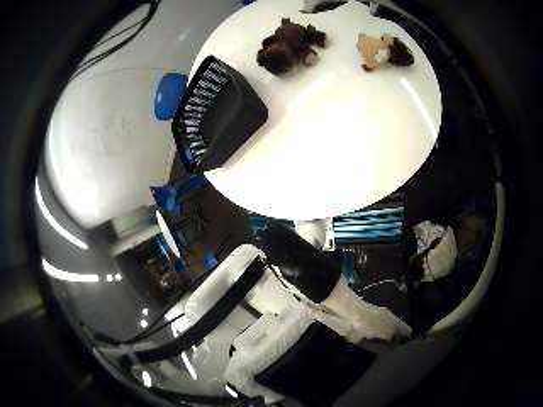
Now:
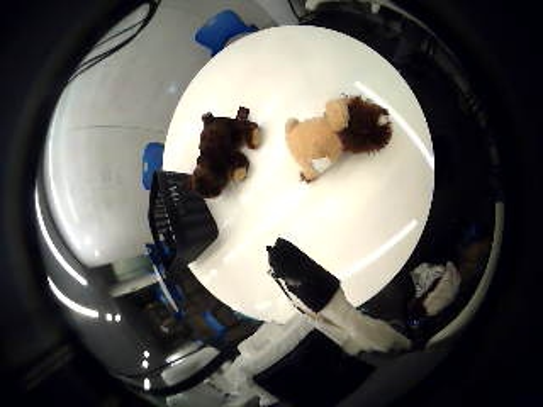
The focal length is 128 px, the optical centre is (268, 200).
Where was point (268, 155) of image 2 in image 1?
[333, 54]
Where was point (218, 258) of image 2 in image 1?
[257, 151]
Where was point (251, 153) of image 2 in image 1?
[320, 50]
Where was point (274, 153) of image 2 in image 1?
[338, 54]
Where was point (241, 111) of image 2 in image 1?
[311, 27]
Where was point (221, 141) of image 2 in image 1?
[296, 35]
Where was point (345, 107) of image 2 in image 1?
moved
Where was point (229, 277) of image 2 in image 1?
[272, 167]
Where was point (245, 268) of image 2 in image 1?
[297, 148]
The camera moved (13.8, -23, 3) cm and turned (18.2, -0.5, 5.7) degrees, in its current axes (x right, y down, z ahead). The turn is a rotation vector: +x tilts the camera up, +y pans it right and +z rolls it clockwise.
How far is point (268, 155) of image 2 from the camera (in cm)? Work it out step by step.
In image 1: (333, 54)
Lens distortion: too large to triangulate
Depth ≈ 25.6 cm
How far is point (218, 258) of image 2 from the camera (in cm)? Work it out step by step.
In image 1: (257, 151)
Lens distortion: too large to triangulate
Depth ≈ 39.6 cm
